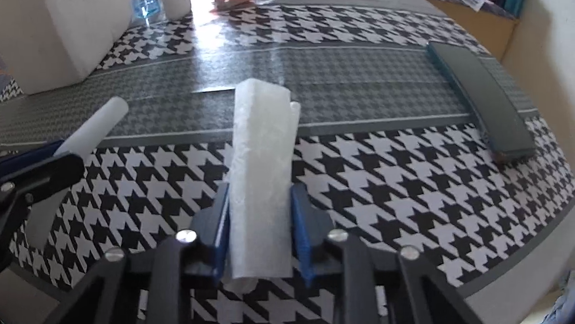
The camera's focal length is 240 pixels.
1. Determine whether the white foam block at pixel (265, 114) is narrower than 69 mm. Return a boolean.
true
